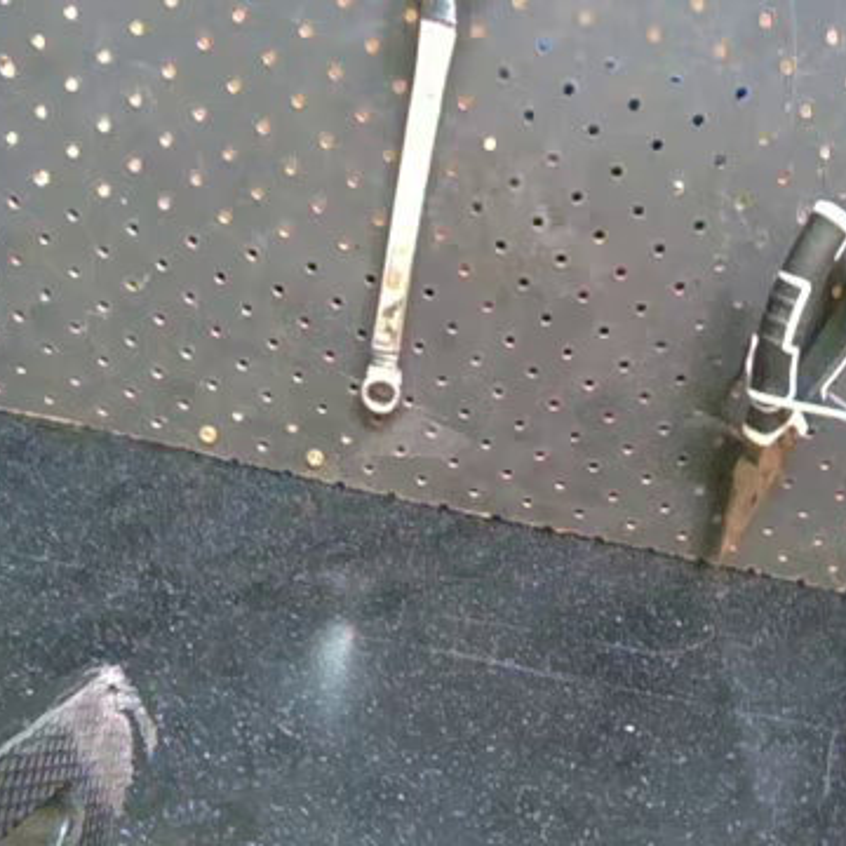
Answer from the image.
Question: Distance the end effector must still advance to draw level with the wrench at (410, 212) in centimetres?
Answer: 24.1

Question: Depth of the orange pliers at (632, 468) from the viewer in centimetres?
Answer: not in this picture

